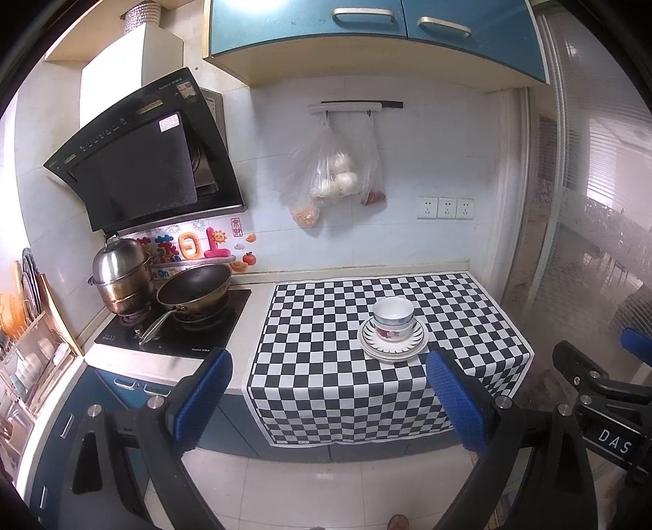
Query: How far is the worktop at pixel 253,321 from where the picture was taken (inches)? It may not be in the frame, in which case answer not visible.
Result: 33.4
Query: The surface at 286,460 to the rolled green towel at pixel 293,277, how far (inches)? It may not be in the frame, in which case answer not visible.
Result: not visible
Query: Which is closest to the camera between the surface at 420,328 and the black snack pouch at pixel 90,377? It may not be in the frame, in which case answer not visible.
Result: not visible
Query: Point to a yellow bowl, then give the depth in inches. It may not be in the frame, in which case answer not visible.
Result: not visible
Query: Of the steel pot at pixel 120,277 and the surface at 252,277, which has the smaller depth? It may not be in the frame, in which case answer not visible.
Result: steel pot at pixel 120,277
